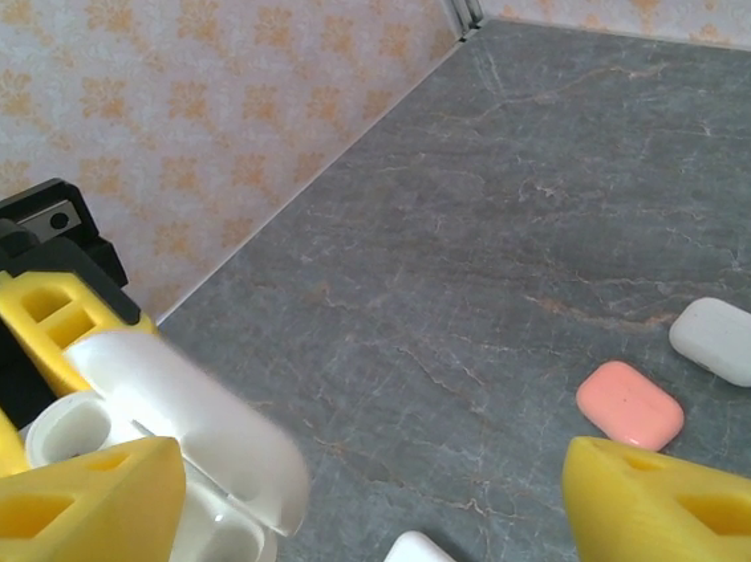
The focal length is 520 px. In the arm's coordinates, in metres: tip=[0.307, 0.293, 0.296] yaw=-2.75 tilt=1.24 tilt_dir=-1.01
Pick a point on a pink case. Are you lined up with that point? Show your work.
Pink case: at (628, 404)
Where the gripper would land if lowered vertically: below the picture
Error right in the picture ≈ 0.050 m
Error up in the picture ≈ 0.117 m
Picture right, in the arm's axes = (cos(yaw), sin(yaw)) = (cos(-2.75), sin(-2.75)) = (-0.924, -0.382)
Picture up, in the arm's axes = (-sin(yaw), cos(yaw)) = (0.382, -0.924)
Move = error right · picture right + error up · picture up = 0.050 · (-0.924, -0.382) + 0.117 · (0.382, -0.924) = (-0.002, -0.127) m
Goal = tip + move = (0.307, 0.293) + (-0.002, -0.127) = (0.305, 0.166) m
Length of the move = √((-0.002)² + (-0.127)²) = 0.127 m
Lined up (within 0.02 m)? 0.127 ≥ 0.02, so no
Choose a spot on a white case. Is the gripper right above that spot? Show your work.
White case: at (729, 341)
Where the gripper would land if lowered vertically: below the picture
Error right in the picture ≈ 0.118 m
Error up in the picture ≈ 0.142 m
Picture right, in the arm's axes = (cos(yaw), sin(yaw)) = (cos(-2.75), sin(-2.75)) = (-0.924, -0.382)
Picture up, in the arm's axes = (-sin(yaw), cos(yaw)) = (0.382, -0.924)
Move = error right · picture right + error up · picture up = 0.118 · (-0.924, -0.382) + 0.142 · (0.382, -0.924) = (-0.055, -0.176) m
Goal = tip + move = (0.307, 0.293) + (-0.055, -0.176) = (0.252, 0.117) m
Length of the move = √((-0.055)² + (-0.176)²) = 0.184 m
Lined up (within 0.02 m)? 0.184 ≥ 0.02, so no
